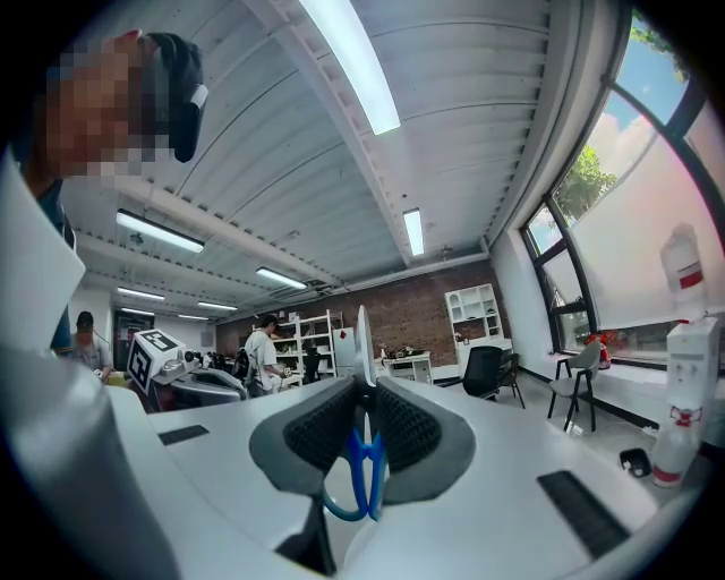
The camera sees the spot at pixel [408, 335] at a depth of 168.1 in.
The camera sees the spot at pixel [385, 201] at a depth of 79.0 in.
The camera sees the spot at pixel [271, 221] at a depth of 91.2 in.
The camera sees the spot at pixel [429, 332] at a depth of 161.2 in.
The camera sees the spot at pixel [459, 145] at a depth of 56.5 in.
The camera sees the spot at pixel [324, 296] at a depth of 207.1 in.
